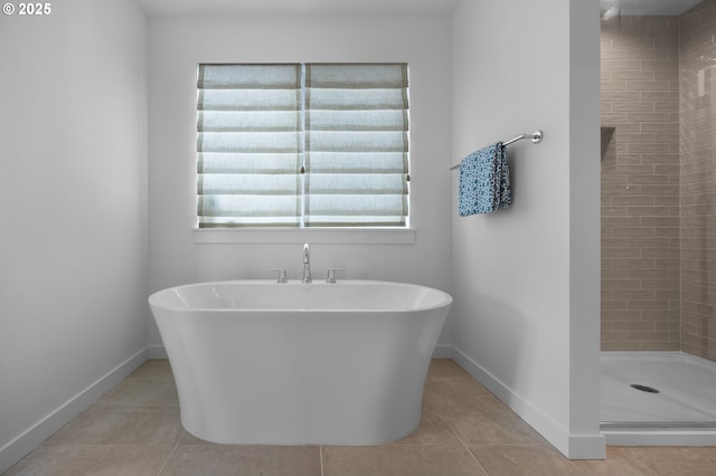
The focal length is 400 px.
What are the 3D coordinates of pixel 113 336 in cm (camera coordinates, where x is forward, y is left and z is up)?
(254, 155, -63)

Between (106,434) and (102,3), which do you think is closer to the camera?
(106,434)

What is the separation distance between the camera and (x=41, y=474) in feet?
5.10

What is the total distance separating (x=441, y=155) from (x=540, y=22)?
131 cm

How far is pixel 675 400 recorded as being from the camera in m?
2.07

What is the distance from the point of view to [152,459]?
1652 mm

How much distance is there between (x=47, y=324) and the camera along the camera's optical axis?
6.23ft

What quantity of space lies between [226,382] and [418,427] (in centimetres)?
93

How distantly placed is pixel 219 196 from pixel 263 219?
0.38 meters

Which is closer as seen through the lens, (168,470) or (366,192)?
(168,470)

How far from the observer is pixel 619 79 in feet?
8.30

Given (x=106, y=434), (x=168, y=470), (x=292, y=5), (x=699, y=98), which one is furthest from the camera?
(x=292, y=5)

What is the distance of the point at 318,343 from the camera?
1740 mm

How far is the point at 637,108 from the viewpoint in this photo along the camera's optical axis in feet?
8.29

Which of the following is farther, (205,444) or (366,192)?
(366,192)

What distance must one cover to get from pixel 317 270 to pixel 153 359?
55.3 inches

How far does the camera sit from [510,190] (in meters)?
2.14

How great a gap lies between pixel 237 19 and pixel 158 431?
2.83 m

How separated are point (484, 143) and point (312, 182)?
1.31 meters

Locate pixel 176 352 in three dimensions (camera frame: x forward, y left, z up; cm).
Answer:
(182, 83, -52)

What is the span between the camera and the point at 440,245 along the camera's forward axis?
10.2ft

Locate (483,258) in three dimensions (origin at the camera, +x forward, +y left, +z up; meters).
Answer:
(2.53, -0.80, -0.13)

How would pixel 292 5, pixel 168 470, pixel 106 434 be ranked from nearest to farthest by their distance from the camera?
pixel 168 470
pixel 106 434
pixel 292 5
